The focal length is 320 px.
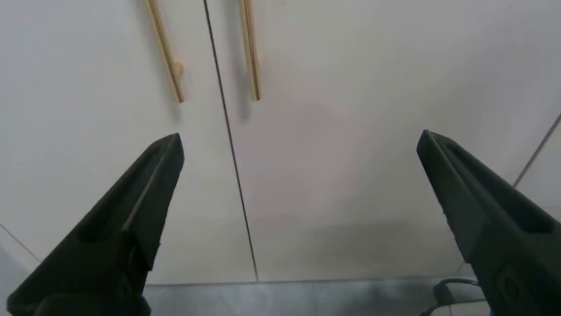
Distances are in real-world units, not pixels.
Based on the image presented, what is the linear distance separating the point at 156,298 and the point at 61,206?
389 mm

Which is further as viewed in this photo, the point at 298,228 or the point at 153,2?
the point at 298,228

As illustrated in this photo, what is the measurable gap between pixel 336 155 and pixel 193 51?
0.224 metres

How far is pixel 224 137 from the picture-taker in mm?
412

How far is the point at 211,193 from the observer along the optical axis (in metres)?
0.486

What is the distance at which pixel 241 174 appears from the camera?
1.502 feet

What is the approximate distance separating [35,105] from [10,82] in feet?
0.111

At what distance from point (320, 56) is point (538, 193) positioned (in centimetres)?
40.0

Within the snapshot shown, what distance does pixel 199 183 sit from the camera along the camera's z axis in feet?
1.543

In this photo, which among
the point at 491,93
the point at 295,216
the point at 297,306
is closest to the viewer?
the point at 491,93

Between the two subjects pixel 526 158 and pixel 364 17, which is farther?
pixel 526 158

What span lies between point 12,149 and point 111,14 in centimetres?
26.5

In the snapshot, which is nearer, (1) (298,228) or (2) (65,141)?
(2) (65,141)

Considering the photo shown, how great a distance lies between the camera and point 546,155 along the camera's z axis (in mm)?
406

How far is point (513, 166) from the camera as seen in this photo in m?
0.446

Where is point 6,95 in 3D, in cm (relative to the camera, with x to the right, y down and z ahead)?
(-32.1, -7.3, 36.2)

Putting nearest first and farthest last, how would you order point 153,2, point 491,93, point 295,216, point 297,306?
point 153,2 < point 491,93 < point 295,216 < point 297,306

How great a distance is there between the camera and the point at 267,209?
0.513 metres

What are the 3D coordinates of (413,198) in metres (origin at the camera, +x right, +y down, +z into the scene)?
(0.208, 0.063, 0.493)

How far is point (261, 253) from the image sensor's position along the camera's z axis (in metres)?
0.608

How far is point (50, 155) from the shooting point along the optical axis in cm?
43.0

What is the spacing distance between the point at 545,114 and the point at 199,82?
41.9cm

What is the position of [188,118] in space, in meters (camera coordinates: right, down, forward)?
(-0.115, -0.050, 0.392)
